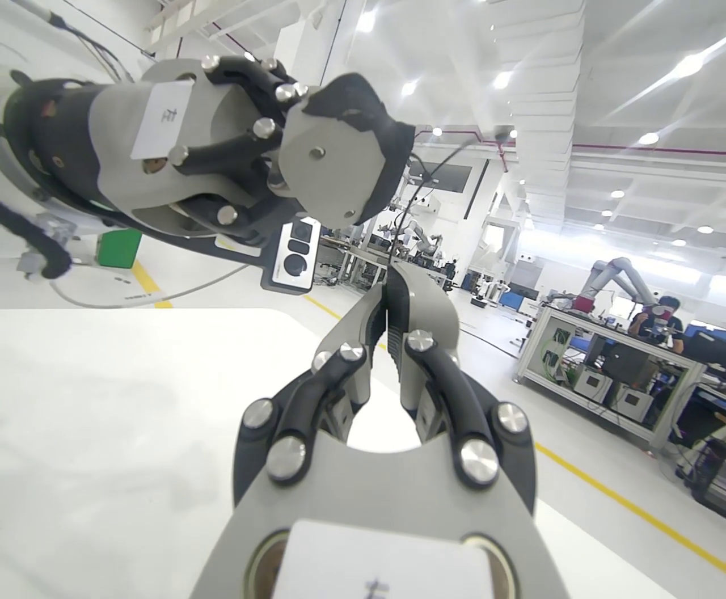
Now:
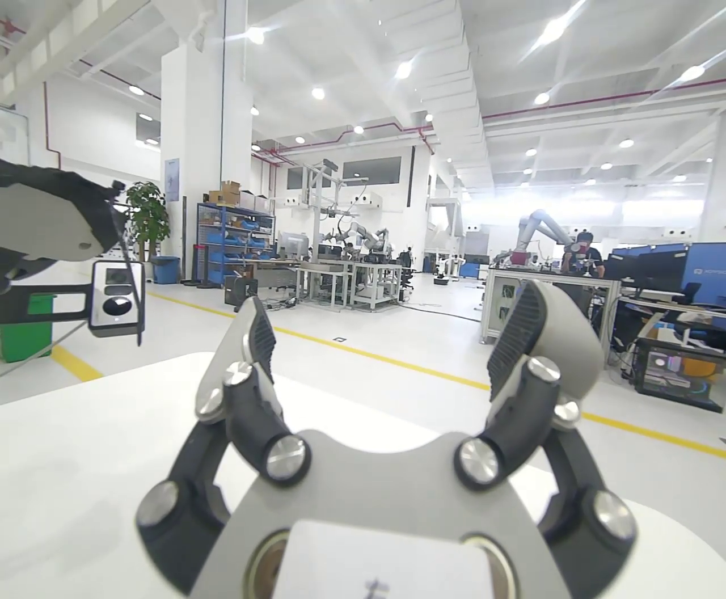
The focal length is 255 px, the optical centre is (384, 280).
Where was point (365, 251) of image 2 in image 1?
[414, 251]
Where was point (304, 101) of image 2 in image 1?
[392, 93]
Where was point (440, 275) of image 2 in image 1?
[479, 297]
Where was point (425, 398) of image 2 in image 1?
hidden
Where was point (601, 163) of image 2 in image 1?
[699, 225]
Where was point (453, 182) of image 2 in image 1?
[519, 205]
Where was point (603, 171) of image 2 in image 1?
[698, 234]
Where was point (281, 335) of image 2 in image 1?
[318, 309]
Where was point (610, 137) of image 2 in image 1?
[720, 199]
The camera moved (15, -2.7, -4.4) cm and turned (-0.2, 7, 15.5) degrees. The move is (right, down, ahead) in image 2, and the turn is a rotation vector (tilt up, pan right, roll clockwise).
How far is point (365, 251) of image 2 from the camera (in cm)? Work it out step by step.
In image 1: (414, 251)
Lens distortion: small
Without the rotation = (414, 251) rotated by (0.2, -7, -15.5) degrees = (374, 248)
Parallax in x = 374 - 365 = 9 px, too small to triangulate
Estimated depth ≈ 448.7 cm
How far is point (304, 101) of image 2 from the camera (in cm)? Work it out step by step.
In image 1: (392, 93)
Lens distortion: small
Without the rotation = (392, 93) rotated by (0.2, -7, -15.5) degrees = (310, 98)
Parallax in x = 310 - 304 = 6 px, too small to triangulate
Estimated depth ≈ 536.7 cm
